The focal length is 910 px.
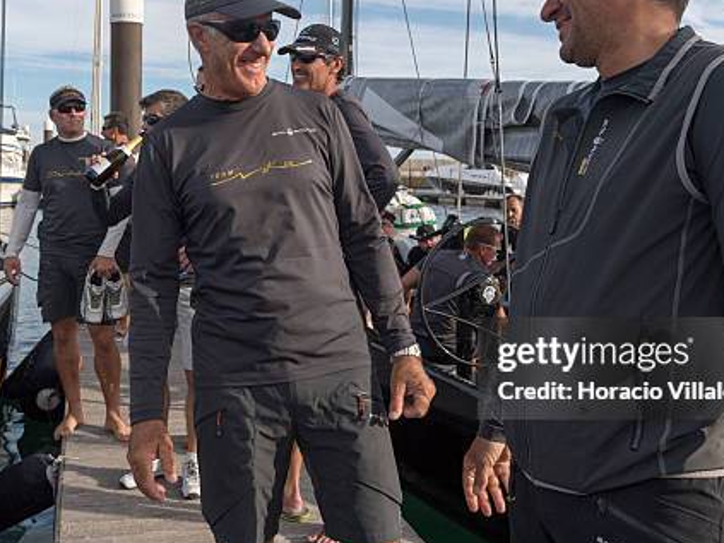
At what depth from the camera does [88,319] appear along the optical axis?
4838 mm

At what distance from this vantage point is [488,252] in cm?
583

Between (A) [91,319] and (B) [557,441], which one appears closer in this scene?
(B) [557,441]

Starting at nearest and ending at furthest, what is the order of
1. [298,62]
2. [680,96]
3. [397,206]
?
[680,96] < [298,62] < [397,206]

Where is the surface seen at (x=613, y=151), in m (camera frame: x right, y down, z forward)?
(0.44, -0.21, 1.56)

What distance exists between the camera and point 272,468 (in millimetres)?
2334

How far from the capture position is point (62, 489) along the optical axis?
15.2 feet

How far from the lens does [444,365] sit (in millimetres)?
6010

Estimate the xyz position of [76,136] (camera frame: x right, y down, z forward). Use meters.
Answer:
(-1.63, -0.77, 5.23)

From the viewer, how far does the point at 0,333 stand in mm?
7424

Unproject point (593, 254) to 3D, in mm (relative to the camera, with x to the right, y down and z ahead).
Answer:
(402, -30, 1573)

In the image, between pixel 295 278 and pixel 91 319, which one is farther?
pixel 91 319

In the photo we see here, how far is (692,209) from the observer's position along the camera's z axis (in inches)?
56.9

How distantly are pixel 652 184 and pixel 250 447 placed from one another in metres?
1.25

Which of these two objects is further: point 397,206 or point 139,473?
point 397,206

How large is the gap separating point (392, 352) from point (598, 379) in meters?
0.98

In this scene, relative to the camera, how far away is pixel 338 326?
93.9 inches

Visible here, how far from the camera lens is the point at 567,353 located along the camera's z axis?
1.66 meters

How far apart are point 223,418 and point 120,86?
35.8 ft

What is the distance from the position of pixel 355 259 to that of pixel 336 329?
26 cm

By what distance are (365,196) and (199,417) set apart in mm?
755

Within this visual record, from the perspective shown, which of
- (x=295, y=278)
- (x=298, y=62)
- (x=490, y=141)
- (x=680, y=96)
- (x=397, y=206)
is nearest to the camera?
(x=680, y=96)

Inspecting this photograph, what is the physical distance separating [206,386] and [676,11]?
4.69 ft
